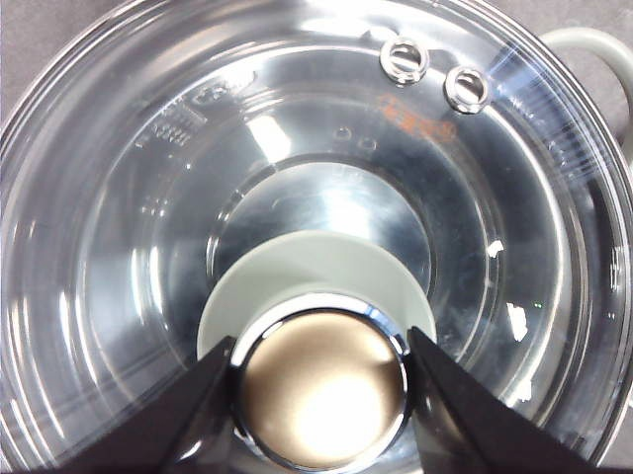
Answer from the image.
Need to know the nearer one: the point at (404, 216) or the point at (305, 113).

point at (305, 113)

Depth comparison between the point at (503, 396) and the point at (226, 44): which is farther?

point at (503, 396)

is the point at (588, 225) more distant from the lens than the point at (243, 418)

yes

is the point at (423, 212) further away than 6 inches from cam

yes

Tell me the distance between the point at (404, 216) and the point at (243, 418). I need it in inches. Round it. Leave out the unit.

8

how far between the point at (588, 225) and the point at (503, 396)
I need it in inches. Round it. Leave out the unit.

3

